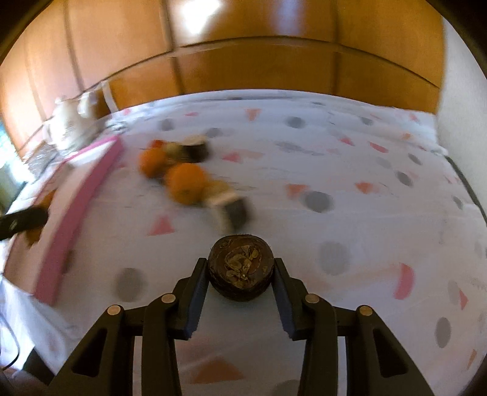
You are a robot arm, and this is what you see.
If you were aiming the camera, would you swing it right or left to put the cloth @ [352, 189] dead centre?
right
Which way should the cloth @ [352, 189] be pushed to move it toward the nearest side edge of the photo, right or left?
right
